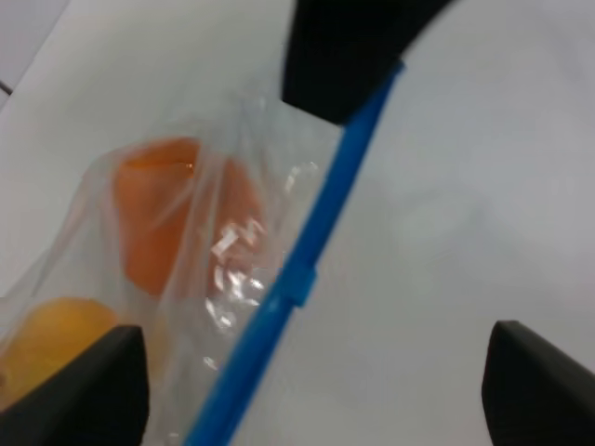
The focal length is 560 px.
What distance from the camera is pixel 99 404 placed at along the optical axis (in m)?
0.098

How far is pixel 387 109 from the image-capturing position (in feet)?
0.911

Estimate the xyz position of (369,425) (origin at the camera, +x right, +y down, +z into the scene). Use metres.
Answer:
(0.026, 0.076, 0.217)

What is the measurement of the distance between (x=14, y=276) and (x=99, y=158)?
0.081 metres

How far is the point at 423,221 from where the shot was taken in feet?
0.805

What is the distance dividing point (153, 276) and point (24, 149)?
0.155 meters

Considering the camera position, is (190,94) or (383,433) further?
(190,94)

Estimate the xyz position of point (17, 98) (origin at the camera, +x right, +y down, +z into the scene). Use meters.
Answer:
(-0.199, -0.089, 0.396)

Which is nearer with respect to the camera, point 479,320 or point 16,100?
point 479,320

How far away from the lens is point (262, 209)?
27.8 centimetres

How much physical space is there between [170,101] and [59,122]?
0.085 meters

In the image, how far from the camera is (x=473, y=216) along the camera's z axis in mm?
238

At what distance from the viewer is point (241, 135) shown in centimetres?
30.3

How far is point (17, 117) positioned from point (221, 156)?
0.176 meters

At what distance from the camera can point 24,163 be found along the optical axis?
0.360 metres

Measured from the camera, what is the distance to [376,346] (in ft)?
0.751

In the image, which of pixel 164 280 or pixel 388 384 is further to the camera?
pixel 164 280
